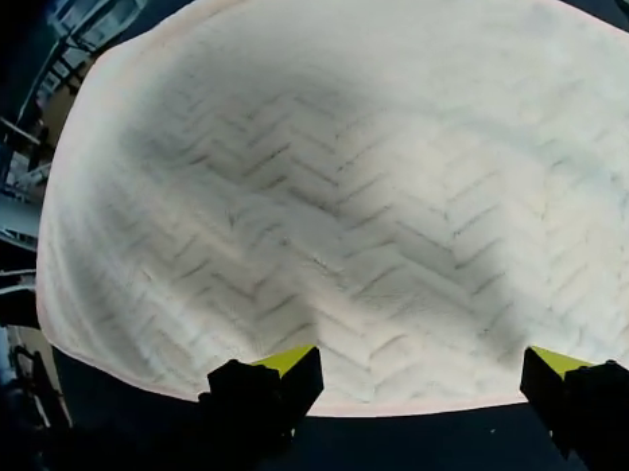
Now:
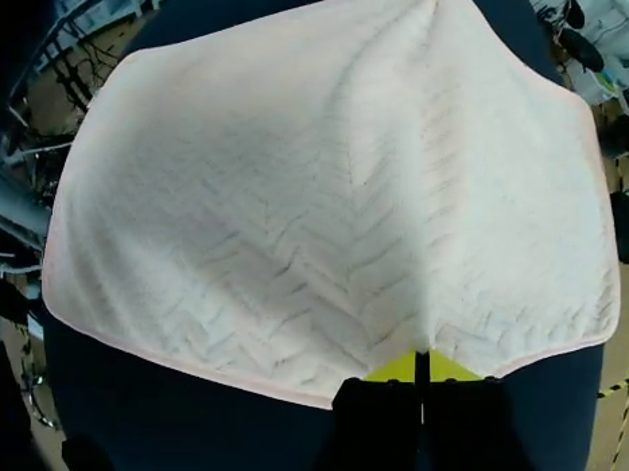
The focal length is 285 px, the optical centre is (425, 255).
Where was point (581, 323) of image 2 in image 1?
out of view
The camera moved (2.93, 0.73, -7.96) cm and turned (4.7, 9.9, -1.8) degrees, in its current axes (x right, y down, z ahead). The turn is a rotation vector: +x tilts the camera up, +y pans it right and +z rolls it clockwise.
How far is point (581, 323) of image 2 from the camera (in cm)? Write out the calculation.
Match in image 1: out of view, so can't triangulate
Estimated depth ≈ 26.6 cm
